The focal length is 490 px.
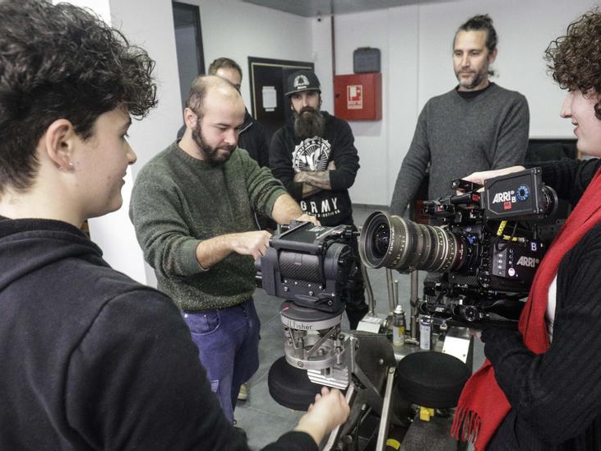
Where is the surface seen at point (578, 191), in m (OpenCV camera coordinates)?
(0.79, -0.10, 1.43)

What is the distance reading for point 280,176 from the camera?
2886 millimetres

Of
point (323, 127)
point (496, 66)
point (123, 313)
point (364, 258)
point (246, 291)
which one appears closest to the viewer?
point (123, 313)

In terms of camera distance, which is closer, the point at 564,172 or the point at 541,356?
the point at 541,356

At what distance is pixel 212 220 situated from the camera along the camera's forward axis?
1619 millimetres

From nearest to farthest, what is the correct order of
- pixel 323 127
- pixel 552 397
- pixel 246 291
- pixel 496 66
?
pixel 552 397 < pixel 246 291 < pixel 323 127 < pixel 496 66

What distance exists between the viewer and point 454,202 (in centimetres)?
121

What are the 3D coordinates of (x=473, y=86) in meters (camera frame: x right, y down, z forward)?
(0.78, -0.62, 2.23)

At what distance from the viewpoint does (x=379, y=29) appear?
5860 mm

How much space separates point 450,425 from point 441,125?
130cm

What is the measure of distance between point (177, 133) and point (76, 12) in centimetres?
228

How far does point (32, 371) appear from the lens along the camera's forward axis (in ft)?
1.78

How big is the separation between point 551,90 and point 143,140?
4464 mm

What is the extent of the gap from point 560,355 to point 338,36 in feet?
19.1

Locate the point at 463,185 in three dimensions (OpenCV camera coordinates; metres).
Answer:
(0.41, -0.10, 1.27)

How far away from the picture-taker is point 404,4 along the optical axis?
217 inches

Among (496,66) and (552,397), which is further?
(496,66)

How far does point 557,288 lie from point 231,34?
4.53 metres

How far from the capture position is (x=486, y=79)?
7.36 ft

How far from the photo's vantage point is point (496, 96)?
86.3 inches

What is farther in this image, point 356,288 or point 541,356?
point 356,288

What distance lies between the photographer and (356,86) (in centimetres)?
598

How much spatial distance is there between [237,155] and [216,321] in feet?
1.94
